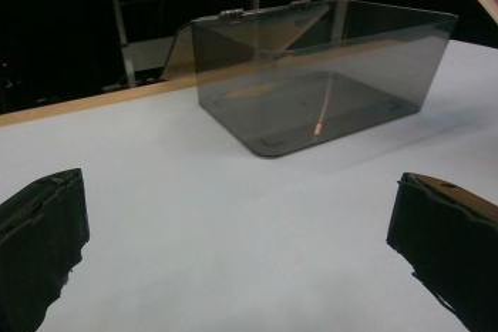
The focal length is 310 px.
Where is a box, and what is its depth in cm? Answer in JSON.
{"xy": [316, 69], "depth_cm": 25.3}
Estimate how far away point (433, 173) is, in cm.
26.3
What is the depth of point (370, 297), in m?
0.17
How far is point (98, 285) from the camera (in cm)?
19.0
